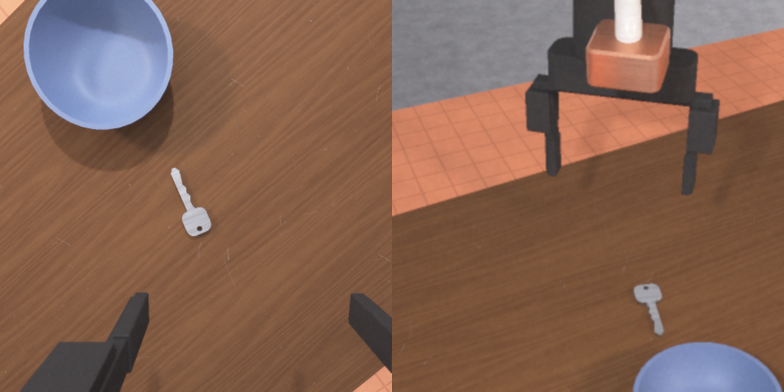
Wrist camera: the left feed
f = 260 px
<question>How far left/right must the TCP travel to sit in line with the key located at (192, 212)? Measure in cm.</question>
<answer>3.0 cm left</answer>
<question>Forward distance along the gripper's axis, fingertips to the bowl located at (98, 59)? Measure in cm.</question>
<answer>about 8.3 cm</answer>
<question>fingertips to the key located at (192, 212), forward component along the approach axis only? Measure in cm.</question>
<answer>about 8.1 cm</answer>
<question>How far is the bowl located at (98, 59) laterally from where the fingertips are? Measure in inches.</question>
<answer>3.7 in left</answer>
